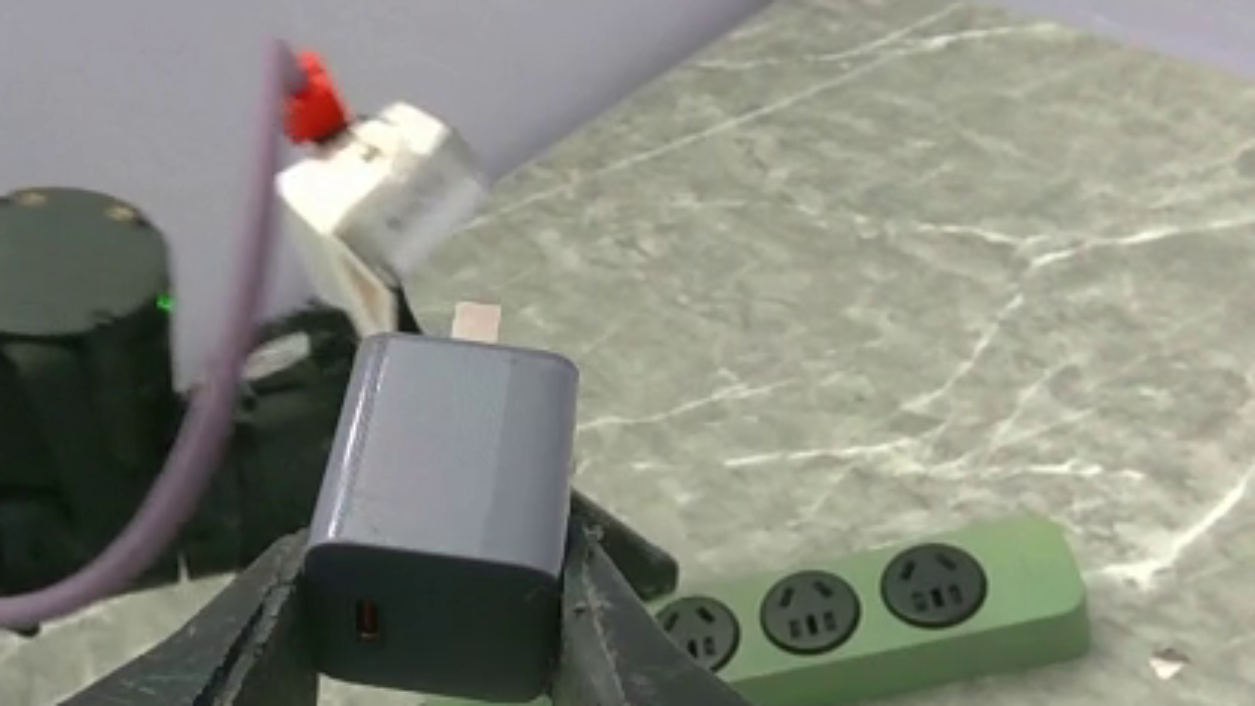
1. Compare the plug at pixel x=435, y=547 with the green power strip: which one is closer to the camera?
the plug
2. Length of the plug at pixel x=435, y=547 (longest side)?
about 1.7 in
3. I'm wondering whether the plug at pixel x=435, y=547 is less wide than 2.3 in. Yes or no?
yes
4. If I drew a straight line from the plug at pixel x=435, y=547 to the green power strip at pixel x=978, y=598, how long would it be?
about 13.6 in
